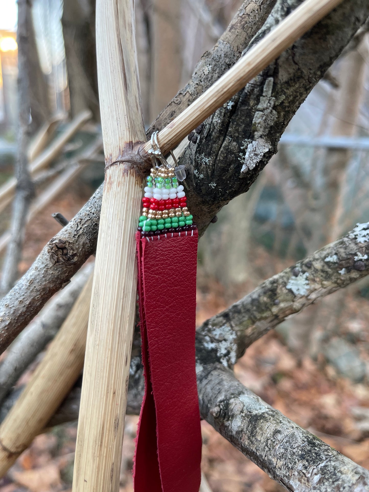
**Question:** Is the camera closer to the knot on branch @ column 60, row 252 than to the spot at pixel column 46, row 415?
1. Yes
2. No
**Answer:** 1

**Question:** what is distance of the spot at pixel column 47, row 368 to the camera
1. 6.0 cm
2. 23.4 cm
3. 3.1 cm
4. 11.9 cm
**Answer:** 2

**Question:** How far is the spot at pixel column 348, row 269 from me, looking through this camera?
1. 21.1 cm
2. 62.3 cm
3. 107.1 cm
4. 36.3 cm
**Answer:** 1

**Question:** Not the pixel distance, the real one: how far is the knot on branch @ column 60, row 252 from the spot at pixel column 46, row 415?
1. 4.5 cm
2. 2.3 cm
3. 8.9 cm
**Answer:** 3

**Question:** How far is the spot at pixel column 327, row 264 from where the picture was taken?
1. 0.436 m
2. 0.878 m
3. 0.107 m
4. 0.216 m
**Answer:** 4

